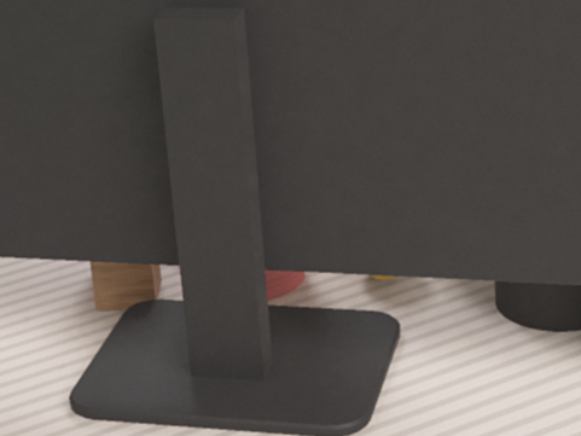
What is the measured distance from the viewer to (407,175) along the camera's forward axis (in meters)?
1.13

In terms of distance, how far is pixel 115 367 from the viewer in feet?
4.00

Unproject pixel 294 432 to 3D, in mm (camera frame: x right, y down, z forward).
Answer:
(2, 147, 1137)

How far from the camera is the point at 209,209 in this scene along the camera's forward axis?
3.744ft

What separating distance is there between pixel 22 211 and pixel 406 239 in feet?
0.93

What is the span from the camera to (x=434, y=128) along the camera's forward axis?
1107 millimetres

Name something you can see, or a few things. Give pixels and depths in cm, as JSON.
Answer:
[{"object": "monitor", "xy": [251, 127], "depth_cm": 113.0}]

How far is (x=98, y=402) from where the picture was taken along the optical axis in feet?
3.86

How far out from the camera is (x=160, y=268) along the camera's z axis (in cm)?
135.9

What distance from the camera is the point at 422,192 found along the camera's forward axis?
112.9 centimetres

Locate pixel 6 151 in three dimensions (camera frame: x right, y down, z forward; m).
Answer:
(-0.204, -0.048, 1.189)

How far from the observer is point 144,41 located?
1.13 meters
